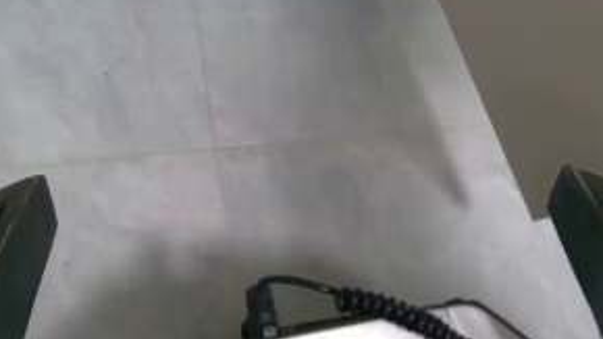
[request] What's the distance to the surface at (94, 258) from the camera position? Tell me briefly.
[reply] Roughly 75.3 centimeters.
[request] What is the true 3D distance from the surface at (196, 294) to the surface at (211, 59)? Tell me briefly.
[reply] approx 29.6 centimeters
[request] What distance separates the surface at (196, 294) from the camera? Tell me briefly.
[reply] 77.5 centimeters, roughly.
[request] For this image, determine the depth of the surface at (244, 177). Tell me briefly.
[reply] It's roughly 82.9 centimeters from the lens.
